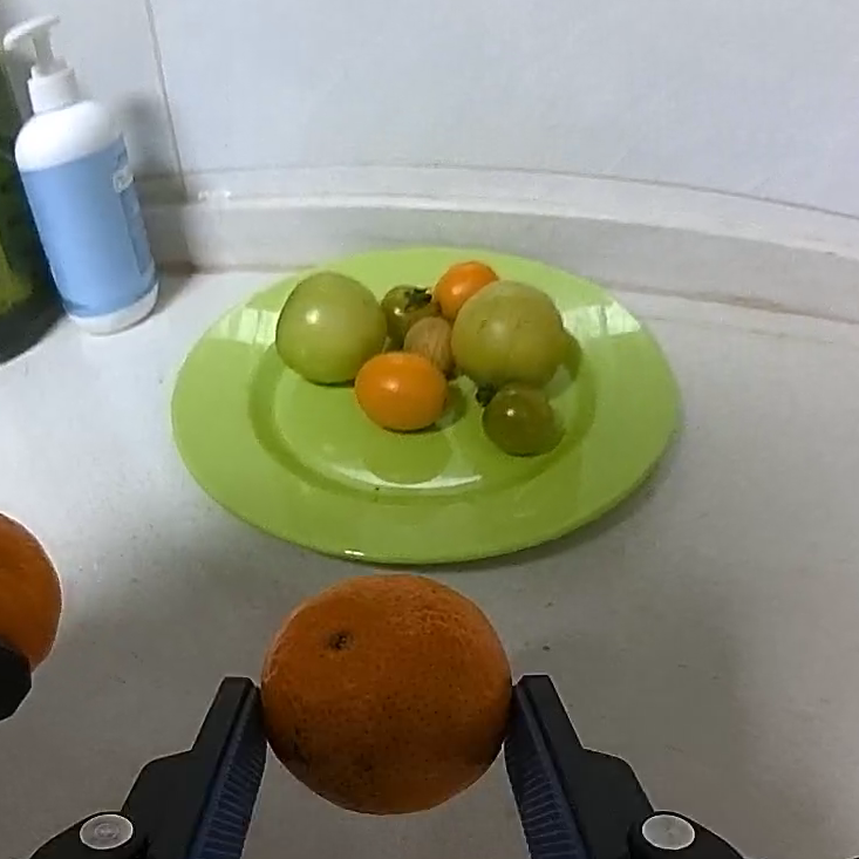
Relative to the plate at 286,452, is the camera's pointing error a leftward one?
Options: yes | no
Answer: no
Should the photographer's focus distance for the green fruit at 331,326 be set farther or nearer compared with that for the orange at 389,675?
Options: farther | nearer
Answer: farther
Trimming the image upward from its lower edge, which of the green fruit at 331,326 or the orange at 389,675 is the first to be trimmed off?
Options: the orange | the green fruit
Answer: the orange
